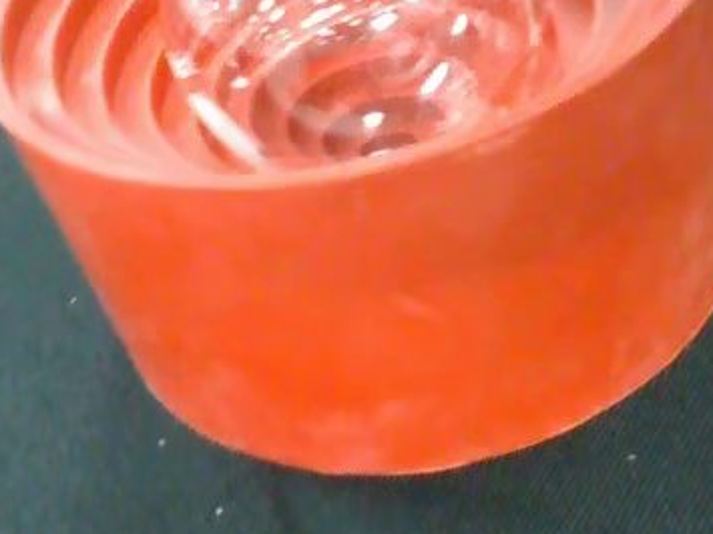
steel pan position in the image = Not visible
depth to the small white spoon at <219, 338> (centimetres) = Not in the image
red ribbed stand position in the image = <406, 306>
